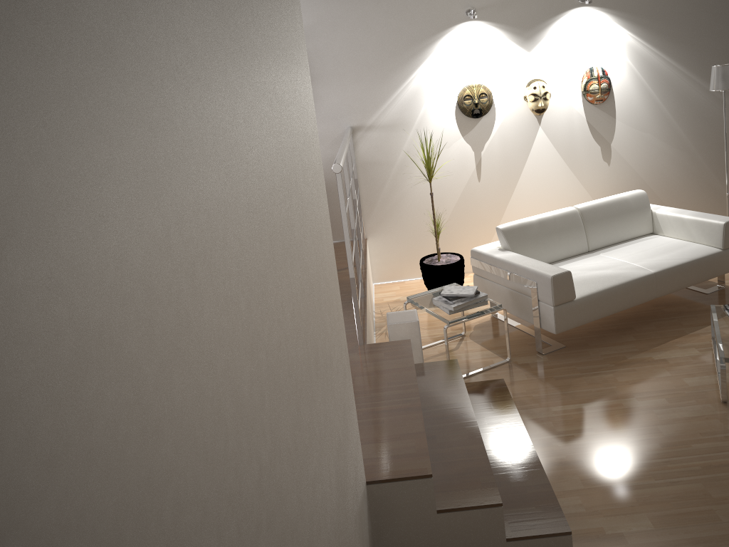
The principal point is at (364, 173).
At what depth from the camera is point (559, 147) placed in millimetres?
5652

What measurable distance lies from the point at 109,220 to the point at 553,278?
147 inches

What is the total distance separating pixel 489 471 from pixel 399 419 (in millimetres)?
422

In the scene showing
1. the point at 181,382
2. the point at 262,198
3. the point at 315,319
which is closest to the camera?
the point at 181,382

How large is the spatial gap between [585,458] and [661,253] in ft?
6.72

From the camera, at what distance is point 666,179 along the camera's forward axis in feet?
18.7

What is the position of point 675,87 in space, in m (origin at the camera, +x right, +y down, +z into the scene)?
(2.77, -0.77, 5.56)

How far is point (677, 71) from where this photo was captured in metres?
5.54

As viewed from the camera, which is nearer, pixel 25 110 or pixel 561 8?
pixel 25 110

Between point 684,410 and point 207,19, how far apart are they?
11.3ft

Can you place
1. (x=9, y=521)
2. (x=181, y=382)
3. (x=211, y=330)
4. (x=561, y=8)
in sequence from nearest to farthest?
(x=9, y=521), (x=181, y=382), (x=211, y=330), (x=561, y=8)

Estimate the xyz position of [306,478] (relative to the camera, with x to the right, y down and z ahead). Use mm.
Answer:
(-102, 536, 1096)

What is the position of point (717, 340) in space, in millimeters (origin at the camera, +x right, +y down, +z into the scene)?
(1974, 929, 3482)

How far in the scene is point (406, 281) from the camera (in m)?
5.83

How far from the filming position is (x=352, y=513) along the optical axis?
5.78 ft

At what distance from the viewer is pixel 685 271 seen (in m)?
4.37

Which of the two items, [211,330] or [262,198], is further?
[262,198]

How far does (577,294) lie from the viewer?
13.2ft

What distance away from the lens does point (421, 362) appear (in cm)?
374

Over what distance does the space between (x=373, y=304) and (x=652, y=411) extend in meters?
2.49

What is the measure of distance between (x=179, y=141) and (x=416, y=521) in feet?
7.35

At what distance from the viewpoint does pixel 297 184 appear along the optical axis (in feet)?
4.78

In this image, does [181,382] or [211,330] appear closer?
[181,382]
